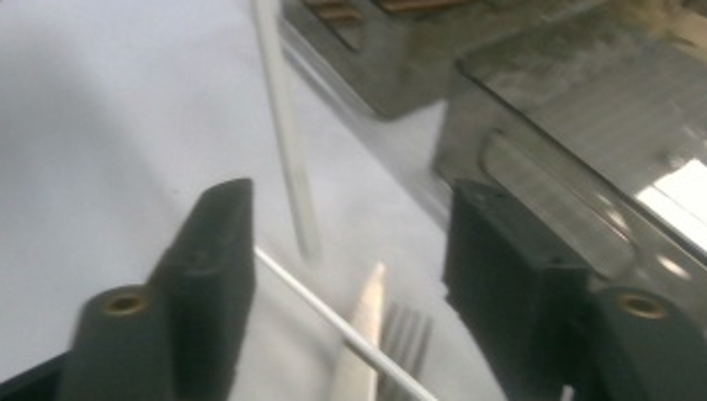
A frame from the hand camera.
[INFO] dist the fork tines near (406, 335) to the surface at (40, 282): 0.186 m
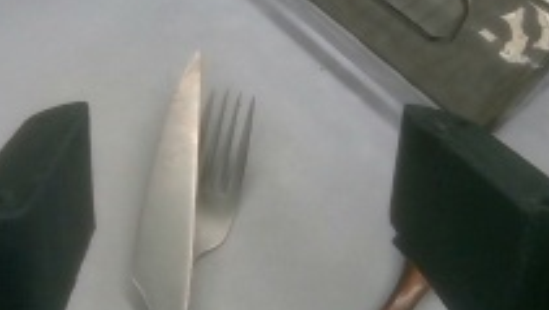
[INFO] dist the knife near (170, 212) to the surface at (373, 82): 0.115 m
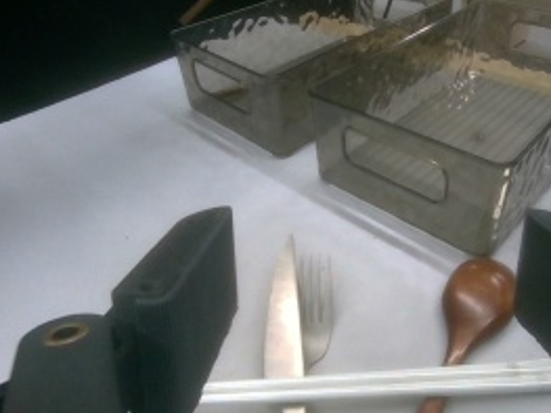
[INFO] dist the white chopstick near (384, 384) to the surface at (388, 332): 0.042 m
